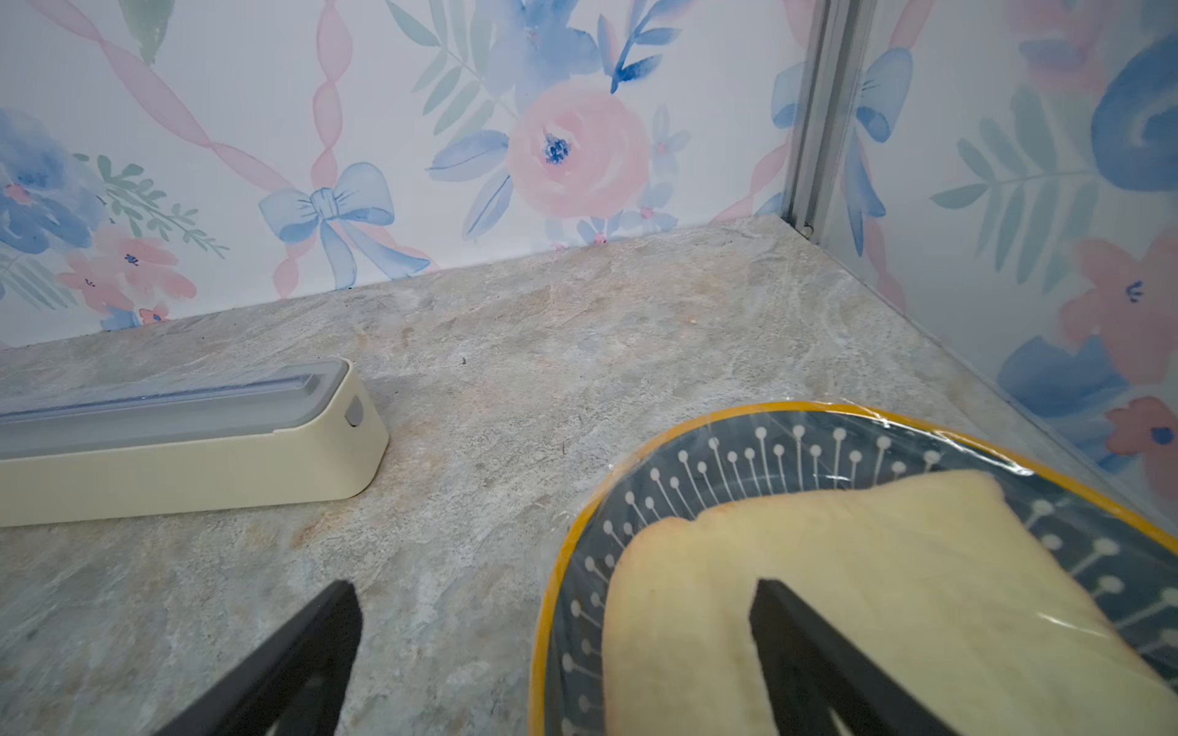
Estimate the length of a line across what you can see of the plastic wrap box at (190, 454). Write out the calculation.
Actual size ≈ 6.8 cm
Opposite edges: (183, 392), (197, 511)
Apparent size = √((197 − 183)² + (511 − 392)²) = 120 px
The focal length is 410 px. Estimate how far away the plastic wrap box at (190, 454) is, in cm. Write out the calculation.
Depth = focal length × actual size / apparent size = 410 × 6.8 / 120 = 23.2 cm
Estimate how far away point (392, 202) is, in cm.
44.7
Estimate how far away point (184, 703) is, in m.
0.175
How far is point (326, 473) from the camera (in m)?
0.229
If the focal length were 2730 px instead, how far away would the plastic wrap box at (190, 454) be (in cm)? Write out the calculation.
Depth = focal length × actual size / apparent size = 2730 × 6.8 / 120 = 154.7 cm
